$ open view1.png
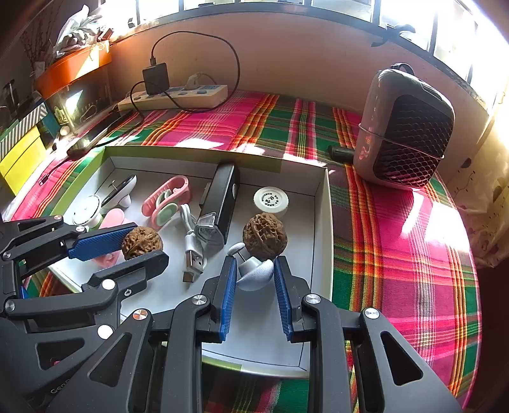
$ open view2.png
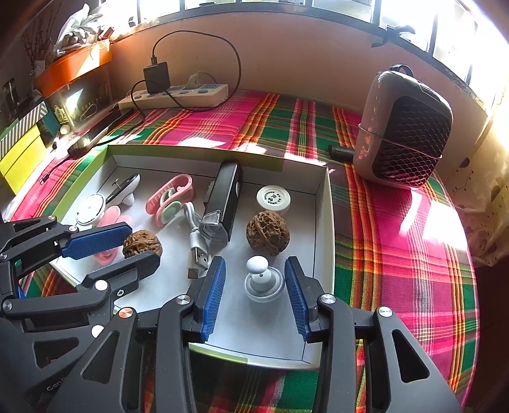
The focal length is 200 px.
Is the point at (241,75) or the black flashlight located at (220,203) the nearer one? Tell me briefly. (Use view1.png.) Going with the black flashlight located at (220,203).
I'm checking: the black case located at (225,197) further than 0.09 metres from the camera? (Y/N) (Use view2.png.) Y
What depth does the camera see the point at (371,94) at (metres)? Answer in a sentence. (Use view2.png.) I'd say 0.143 metres.
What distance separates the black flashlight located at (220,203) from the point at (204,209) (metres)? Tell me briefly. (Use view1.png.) 0.011 metres or so.
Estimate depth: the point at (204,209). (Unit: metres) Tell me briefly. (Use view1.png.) About 0.132 metres from the camera.
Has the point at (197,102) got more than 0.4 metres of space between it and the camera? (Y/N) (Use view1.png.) N
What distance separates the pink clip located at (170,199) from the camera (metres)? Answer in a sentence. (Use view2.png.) It's about 0.148 metres away.
